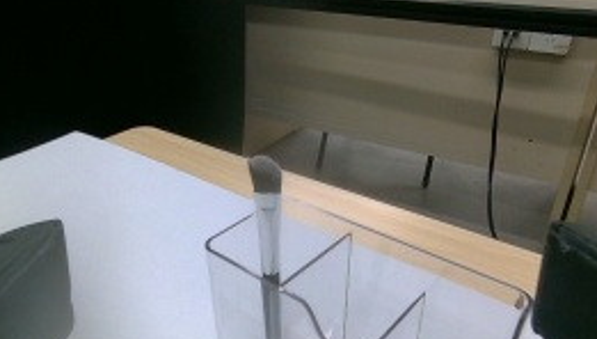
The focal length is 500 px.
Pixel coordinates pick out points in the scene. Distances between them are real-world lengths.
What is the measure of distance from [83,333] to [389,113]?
138.4 cm

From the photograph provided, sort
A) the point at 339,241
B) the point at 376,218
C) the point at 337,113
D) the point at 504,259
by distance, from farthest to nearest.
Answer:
the point at 337,113, the point at 376,218, the point at 504,259, the point at 339,241

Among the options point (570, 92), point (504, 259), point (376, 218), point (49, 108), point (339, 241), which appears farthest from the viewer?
point (570, 92)

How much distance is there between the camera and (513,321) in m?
0.198

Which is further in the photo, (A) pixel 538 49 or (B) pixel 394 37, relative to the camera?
(B) pixel 394 37

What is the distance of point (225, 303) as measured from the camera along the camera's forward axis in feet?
0.753

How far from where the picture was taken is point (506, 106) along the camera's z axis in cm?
139.1

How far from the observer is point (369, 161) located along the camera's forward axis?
2.094 m

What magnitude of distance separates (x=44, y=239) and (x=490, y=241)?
1.371ft

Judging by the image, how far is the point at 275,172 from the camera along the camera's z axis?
0.579ft

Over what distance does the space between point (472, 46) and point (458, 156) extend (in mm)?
320

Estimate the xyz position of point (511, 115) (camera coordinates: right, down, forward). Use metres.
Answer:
(0.567, -0.142, 1.392)

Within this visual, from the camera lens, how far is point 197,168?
22.37 inches

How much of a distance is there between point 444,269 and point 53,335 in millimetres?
170

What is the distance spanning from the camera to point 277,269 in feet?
0.672

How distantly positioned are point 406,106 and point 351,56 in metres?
0.232

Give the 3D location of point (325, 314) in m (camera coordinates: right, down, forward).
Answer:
(0.014, 0.073, 0.246)

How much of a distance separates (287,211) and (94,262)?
0.194m

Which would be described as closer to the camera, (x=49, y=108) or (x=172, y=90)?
(x=49, y=108)

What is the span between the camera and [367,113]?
163.9cm

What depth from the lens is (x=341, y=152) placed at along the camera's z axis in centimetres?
218.5

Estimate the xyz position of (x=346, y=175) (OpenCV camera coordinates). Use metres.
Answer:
(0.186, 0.025, 1.999)

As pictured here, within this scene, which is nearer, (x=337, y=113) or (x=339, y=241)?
(x=339, y=241)
